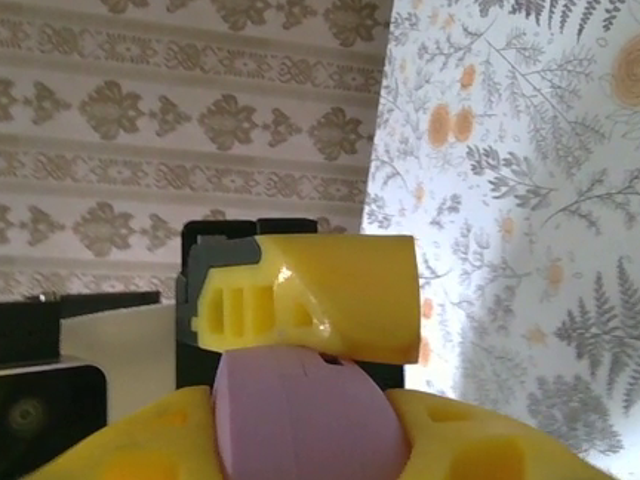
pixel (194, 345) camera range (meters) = 0.17
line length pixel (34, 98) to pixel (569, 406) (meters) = 0.59
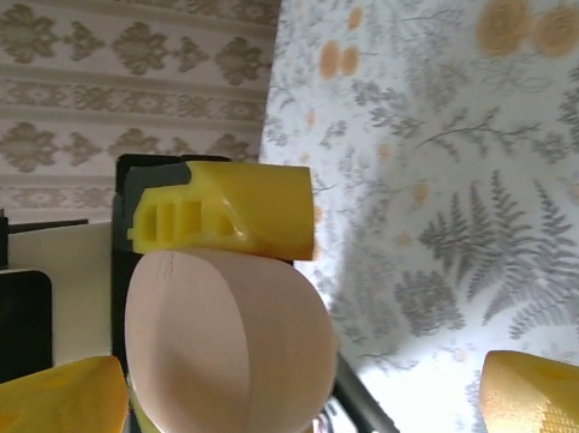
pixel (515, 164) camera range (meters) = 0.28
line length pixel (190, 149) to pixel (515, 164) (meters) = 0.51
